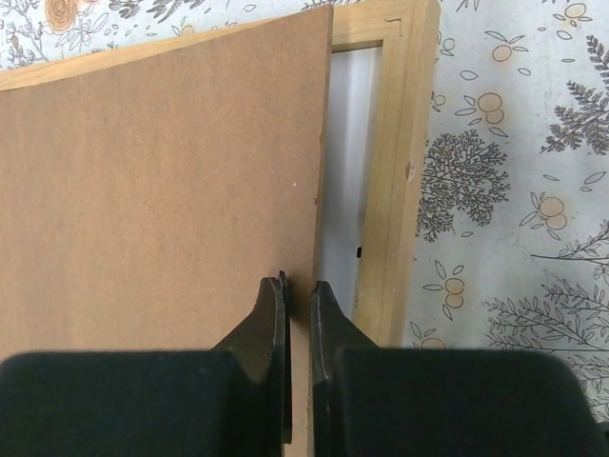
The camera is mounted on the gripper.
- How far is the surface at (386, 29) from where the picture was taken (centimeters)? Number only.
= 15.7
- How far is the surface at (249, 191) from where the picture was taken (centimeters)? Number only.
= 16.8
- How far is the surface at (305, 133) from where the picture was taken (centimeters)? Number only.
= 15.2
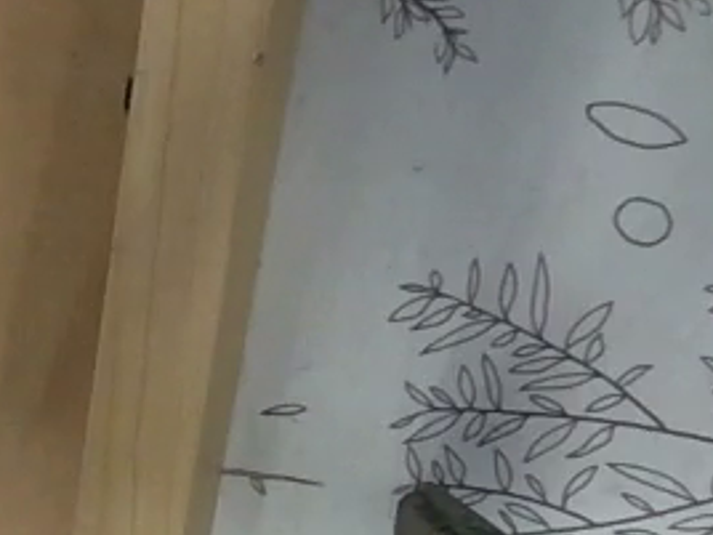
- How far is the surface at (30, 153) from where the picture was taken (centimeters)? Number only.
= 14.9
- How far is the surface at (115, 491) from where the picture was taken (centimeters)? Number only.
= 15.2
- How far is the surface at (506, 177) from where the picture was taken (centimeters)? Number only.
= 14.5
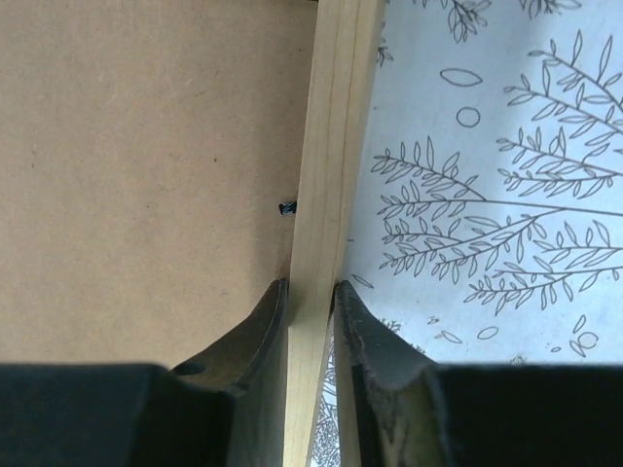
- How far is the surface at (622, 59) from where the picture was taken (centimeters)? Number only.
= 10.6
- How far is the surface at (80, 342) from where the picture was taken (centimeters)? Number only.
= 20.2
- How far is the surface at (203, 288) from where the picture was taken (centimeters)? Number only.
= 16.9
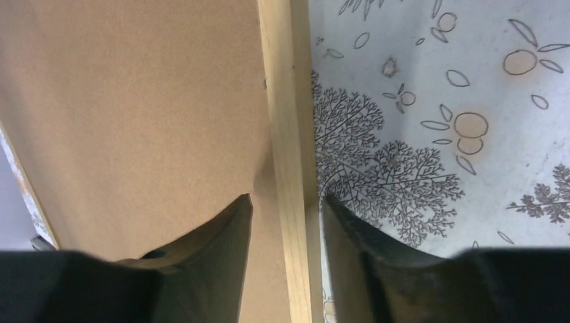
- How far is the surface at (540, 110) from where the picture was taken (centimeters)? Number only.
= 9.5
- How far is the surface at (435, 35) from where the picture was taken (centimeters)? Number only.
= 10.3
- How far is the surface at (162, 25) from where the picture was taken (centimeters)? Number only.
= 15.3
